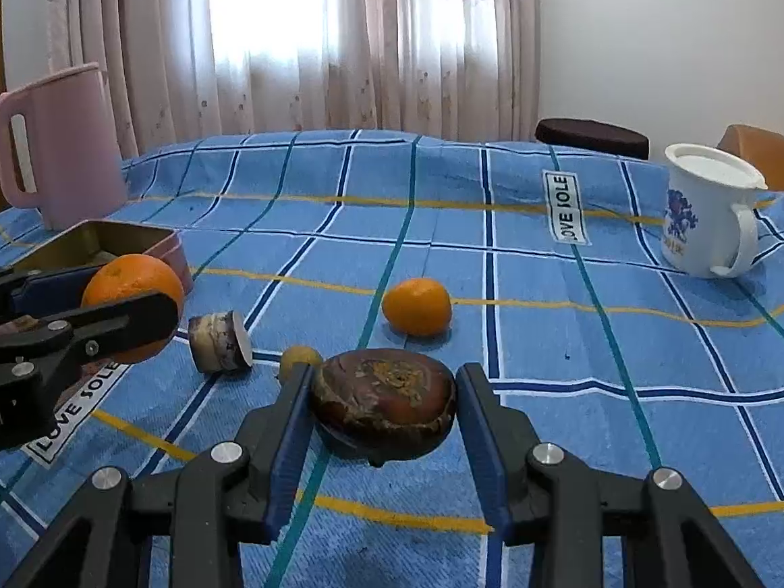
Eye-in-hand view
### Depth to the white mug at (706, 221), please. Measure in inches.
Around 10.2 in.

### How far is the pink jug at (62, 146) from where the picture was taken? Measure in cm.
Around 40.6 cm.

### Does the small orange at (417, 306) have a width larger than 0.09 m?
No.

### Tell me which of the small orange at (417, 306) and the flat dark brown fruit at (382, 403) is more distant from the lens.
The small orange.

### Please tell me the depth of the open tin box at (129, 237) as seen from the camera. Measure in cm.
Around 31.8 cm.

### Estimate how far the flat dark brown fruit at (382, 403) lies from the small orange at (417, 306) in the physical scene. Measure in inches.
Around 5.4 in.

